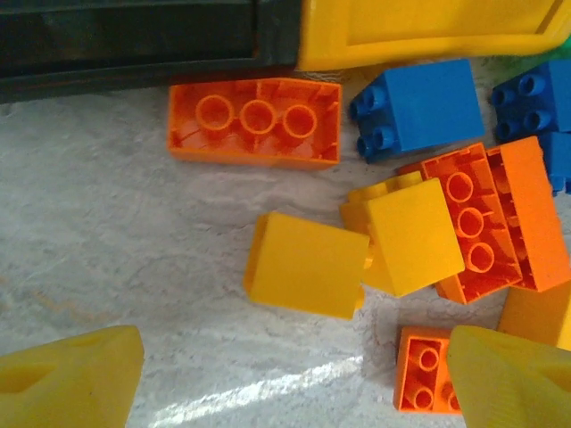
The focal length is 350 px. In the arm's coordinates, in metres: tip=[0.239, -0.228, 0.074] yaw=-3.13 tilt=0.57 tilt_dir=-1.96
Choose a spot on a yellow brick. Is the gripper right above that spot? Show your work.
Yellow brick: at (305, 264)
Where the gripper would land: (262, 305)
Offset right in the image ≈ 0.011 m
Offset up in the image ≈ 0.020 m
Image right, in the arm's axes = (cos(yaw), sin(yaw)) = (cos(-3.13), sin(-3.13)) = (-1.000, -0.012)
Image up, in the arm's axes = (-sin(yaw), cos(yaw)) = (0.012, -1.000)
Move = offset right × image right + offset up × image up = 0.011 × (-1.000, -0.012) + 0.020 × (0.012, -1.000) = (-0.011, -0.020) m
New position = tip + move = (0.239, -0.228) + (-0.011, -0.020) = (0.228, -0.248) m
Length of the move = √((-0.011)² + (-0.020)²) = 0.023 m
Lined up (within 0.02 m)? 0.023 ≥ 0.02, so no
